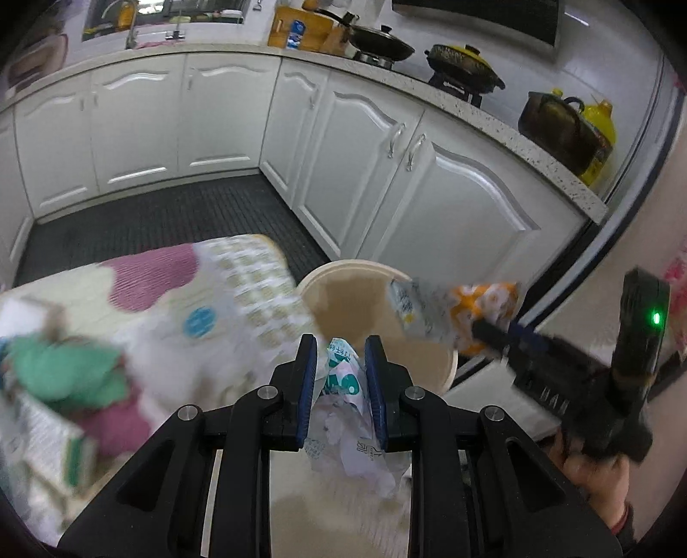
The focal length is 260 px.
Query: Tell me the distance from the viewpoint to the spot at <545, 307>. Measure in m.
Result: 0.334 meters
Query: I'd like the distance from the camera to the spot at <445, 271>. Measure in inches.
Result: 24.6 inches
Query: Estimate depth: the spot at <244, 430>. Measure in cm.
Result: 6.0 centimeters
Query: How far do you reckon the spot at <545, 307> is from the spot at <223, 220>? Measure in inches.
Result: 46.0 inches
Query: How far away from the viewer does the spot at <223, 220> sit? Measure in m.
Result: 1.073 meters
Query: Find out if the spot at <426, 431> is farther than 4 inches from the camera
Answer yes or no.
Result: no
